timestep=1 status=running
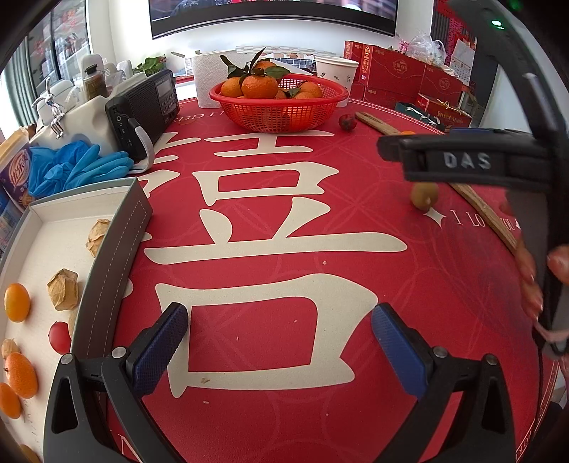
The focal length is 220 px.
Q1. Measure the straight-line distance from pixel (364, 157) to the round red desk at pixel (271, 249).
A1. 15.1 cm

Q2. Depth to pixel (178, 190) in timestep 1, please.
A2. 17.4 cm

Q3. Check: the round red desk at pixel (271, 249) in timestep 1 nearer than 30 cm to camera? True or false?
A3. True

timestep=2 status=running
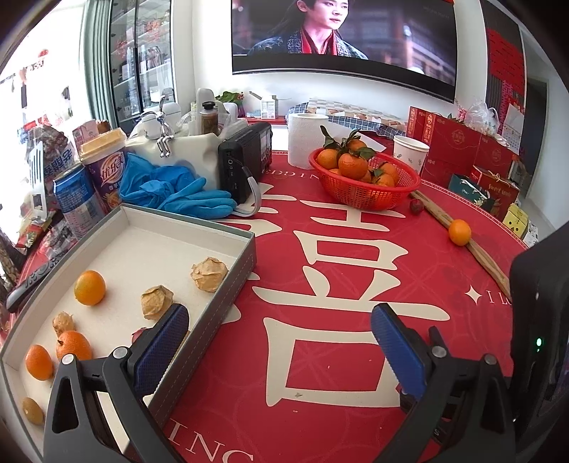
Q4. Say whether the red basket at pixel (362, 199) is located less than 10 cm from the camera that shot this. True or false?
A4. False

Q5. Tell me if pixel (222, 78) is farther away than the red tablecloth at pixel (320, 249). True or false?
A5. True

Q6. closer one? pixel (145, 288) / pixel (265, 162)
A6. Pixel (145, 288)

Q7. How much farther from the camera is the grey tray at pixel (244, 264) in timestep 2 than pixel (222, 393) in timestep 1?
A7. 8.9 cm

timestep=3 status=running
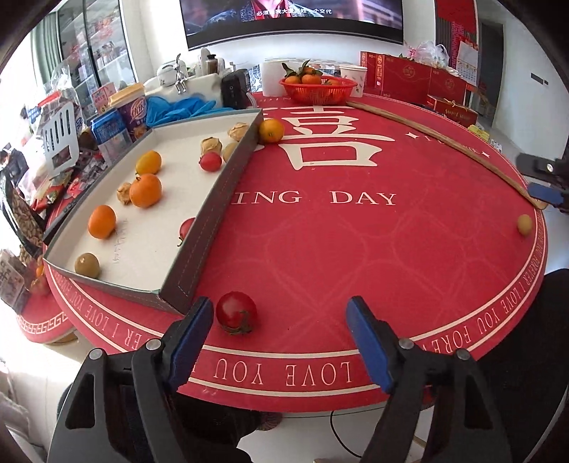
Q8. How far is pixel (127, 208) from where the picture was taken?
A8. 21.0 cm

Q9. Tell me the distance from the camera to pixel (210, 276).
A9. 14.9 cm

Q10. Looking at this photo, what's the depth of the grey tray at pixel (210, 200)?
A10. 15.2 cm

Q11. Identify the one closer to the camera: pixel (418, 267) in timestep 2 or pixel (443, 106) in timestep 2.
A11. Pixel (418, 267) in timestep 2

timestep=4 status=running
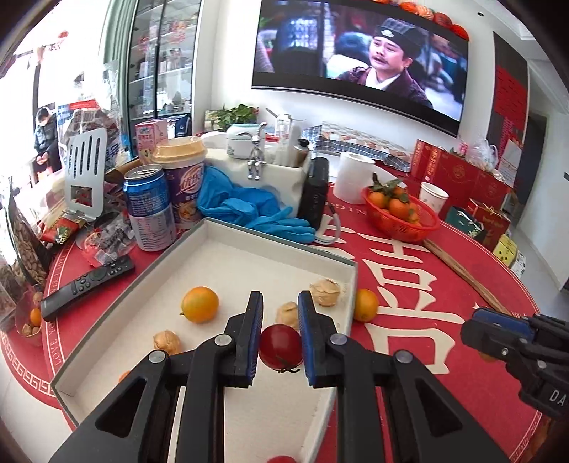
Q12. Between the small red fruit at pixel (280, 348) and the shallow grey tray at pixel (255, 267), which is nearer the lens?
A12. The small red fruit

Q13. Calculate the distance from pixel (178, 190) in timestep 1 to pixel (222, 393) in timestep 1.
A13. 16.1 cm

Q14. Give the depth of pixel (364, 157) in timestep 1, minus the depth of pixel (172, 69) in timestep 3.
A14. -7.0 cm

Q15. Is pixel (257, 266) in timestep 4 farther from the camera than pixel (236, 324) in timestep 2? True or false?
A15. True

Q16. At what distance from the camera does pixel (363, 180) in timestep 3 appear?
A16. 20.4 cm

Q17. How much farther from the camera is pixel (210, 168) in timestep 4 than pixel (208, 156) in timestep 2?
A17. 4.7 cm

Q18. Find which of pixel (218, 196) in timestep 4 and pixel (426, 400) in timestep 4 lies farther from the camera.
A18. Pixel (218, 196) in timestep 4

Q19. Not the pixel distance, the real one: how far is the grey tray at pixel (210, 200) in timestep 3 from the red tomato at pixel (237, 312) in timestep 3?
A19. 8.4 cm

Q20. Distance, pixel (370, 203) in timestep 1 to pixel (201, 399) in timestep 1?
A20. 17.8 cm

